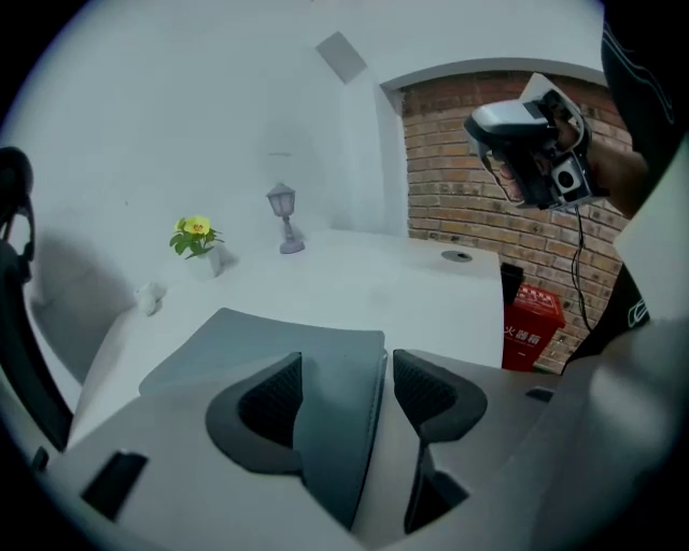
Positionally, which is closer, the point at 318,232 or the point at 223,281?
the point at 223,281

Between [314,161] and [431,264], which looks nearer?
[431,264]

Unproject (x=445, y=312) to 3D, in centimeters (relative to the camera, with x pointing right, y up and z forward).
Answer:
(11.5, -4.5, 16.8)

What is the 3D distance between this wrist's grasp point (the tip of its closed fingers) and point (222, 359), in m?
0.112

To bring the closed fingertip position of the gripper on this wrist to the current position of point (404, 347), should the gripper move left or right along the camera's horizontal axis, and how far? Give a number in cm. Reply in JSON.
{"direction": "right", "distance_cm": 4.6}

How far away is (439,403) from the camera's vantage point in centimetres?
5.0

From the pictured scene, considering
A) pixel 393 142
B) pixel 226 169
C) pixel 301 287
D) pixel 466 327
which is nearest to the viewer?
pixel 466 327

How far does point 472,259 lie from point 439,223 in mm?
506

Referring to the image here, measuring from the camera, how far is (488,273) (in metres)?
0.228

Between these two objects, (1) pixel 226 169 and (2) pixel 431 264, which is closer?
(2) pixel 431 264

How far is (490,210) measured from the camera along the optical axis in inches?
20.44

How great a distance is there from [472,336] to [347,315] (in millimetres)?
135

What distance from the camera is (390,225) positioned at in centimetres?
72.4

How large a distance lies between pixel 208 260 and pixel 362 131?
2.428 feet

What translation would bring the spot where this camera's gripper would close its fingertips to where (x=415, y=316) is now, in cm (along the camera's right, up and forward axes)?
(6.9, 0.5, 6.0)

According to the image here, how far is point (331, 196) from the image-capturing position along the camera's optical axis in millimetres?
629

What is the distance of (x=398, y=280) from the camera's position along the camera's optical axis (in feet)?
0.809

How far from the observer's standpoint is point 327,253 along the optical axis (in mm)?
394

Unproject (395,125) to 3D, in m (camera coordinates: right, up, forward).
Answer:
(0.231, 0.690, 0.579)

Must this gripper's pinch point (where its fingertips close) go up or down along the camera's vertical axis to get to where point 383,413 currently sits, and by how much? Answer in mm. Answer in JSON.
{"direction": "down", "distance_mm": 40}

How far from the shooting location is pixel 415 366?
0.067m

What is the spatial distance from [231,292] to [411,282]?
312 mm

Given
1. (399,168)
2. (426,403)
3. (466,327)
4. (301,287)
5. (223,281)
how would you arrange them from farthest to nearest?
1. (399,168)
2. (223,281)
3. (301,287)
4. (466,327)
5. (426,403)

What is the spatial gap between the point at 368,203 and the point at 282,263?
1.657ft

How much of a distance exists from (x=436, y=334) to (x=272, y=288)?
247mm

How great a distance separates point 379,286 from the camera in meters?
0.235

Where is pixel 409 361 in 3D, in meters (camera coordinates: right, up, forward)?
(0.032, -0.044, 0.073)
